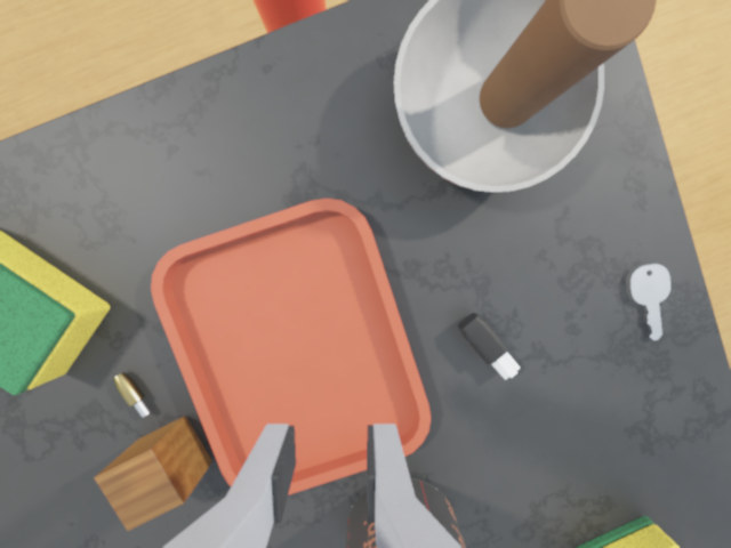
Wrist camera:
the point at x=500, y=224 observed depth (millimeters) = 207
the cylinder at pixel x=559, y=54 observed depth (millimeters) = 126
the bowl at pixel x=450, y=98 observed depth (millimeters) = 196
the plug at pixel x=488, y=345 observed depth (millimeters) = 200
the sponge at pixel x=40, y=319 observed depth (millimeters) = 177
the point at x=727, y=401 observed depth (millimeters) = 220
